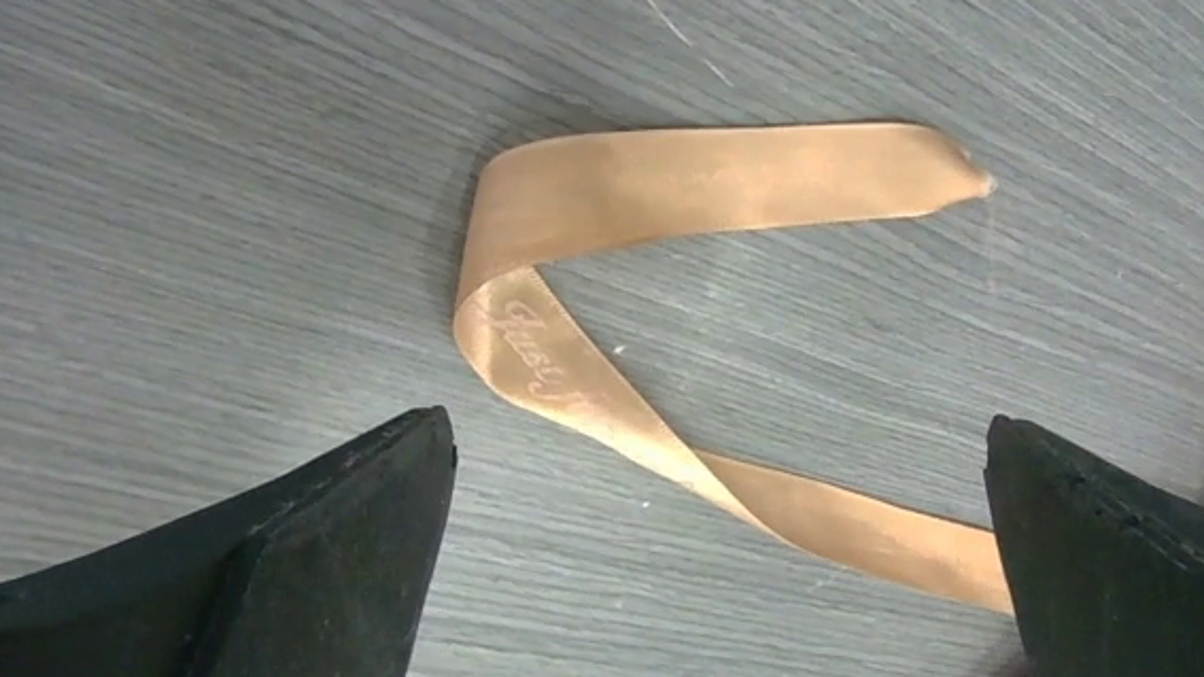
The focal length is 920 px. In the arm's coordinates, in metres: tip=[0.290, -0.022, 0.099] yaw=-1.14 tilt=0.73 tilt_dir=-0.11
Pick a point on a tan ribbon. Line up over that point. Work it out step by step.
Tan ribbon: pixel (578, 194)
Where the gripper would land: (572, 309)
Error right in the image ≈ 0.002 m
Error up in the image ≈ 0.028 m
Image right, in the arm's axes = (cos(yaw), sin(yaw)) = (cos(-1.14), sin(-1.14)) = (0.418, -0.909)
Image up, in the arm's axes = (-sin(yaw), cos(yaw)) = (0.909, 0.418)
Move = error right · image right + error up · image up = 0.002 · (0.418, -0.909) + 0.028 · (0.909, 0.418) = (0.026, 0.010) m
Goal = tip + move = (0.290, -0.022) + (0.026, 0.010) = (0.316, -0.012) m
Length of the move = √(0.026² + 0.010²) = 0.028 m
Lined up to begin with (within 0.02 m)? 0.028 ≥ 0.02, so no
